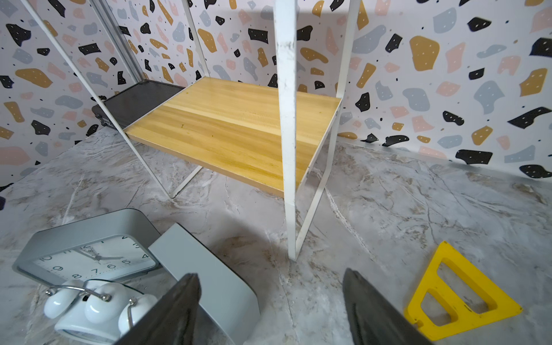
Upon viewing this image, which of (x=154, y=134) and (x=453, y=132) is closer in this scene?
(x=154, y=134)

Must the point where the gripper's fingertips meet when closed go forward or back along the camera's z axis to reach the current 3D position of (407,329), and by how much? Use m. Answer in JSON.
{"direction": "back", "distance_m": 0.035}

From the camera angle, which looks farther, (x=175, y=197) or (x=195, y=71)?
(x=195, y=71)

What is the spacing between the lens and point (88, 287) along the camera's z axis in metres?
0.23

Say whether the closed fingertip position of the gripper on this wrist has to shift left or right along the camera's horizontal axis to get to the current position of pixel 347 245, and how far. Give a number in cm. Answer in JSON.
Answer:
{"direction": "right", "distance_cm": 12.3}

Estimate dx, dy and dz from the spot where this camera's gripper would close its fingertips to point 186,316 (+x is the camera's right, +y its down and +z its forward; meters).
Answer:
(-0.038, 0.008, -0.012)

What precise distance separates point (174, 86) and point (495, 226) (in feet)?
2.75

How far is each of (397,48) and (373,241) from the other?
0.34 metres

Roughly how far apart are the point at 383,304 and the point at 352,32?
28.9 centimetres

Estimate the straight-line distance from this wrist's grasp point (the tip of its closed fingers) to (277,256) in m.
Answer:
0.24

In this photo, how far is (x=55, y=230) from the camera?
267 millimetres

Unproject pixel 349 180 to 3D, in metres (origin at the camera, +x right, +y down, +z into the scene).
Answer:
(0.163, 0.019, 0.406)

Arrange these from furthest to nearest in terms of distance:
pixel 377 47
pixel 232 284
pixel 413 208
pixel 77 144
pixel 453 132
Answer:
pixel 77 144 > pixel 453 132 > pixel 377 47 > pixel 413 208 > pixel 232 284

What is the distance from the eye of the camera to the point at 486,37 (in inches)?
12.05

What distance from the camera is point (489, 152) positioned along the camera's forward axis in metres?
0.40

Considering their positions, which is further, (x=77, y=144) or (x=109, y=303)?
(x=77, y=144)

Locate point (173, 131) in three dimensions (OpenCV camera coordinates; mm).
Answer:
(-147, -56, 289)

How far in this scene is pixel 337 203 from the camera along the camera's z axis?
372mm

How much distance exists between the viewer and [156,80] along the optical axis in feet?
2.25

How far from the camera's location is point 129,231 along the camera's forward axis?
25.9 centimetres

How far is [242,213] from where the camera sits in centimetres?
37.7

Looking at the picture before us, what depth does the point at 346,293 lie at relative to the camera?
0.10 metres

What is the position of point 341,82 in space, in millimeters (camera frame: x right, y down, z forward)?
(108, -128, 300)

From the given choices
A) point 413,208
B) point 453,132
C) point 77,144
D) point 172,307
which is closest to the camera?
point 172,307

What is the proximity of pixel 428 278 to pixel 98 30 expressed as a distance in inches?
39.63

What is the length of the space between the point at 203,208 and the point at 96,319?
0.684ft

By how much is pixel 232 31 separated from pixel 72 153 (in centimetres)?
55.7
